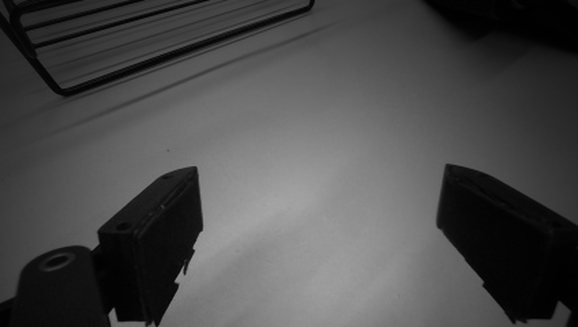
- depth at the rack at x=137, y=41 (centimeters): 20.8
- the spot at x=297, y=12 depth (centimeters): 24.4
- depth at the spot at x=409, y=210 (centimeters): 14.7
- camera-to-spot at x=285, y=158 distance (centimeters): 15.9
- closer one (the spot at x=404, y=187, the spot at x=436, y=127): spot at x=404, y=187
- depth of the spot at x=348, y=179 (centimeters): 15.5
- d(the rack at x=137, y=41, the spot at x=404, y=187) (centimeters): 20.2
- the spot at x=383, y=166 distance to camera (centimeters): 16.1
